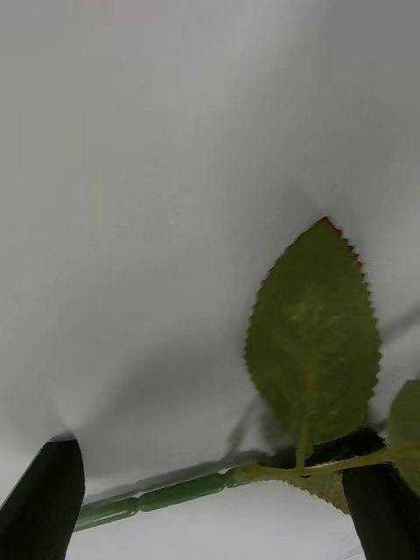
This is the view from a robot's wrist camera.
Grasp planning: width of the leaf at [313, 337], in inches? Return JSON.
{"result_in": 1.4}

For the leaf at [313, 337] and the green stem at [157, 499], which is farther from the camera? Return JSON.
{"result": "green stem"}

